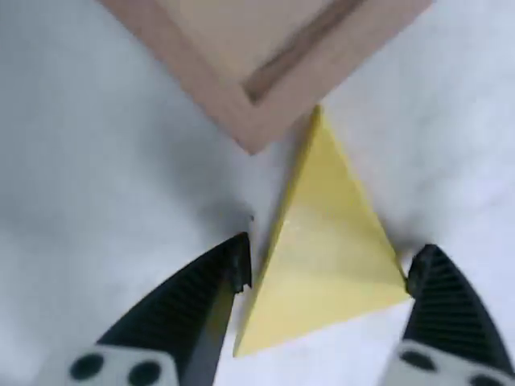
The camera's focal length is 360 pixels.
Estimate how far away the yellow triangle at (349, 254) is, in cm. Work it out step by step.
Physical span ≈ 4.3 cm
Edge pixels: (275, 230), (400, 272)
Apparent span = √((400 - 275)² + (272 - 230)²) = 132 px
Depth = focal length × physical span / apparent span = 360 × 4.3 / 132 = 11.7 cm
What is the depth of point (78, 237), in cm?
12.4
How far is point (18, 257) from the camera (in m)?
0.130
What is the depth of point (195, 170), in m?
0.108
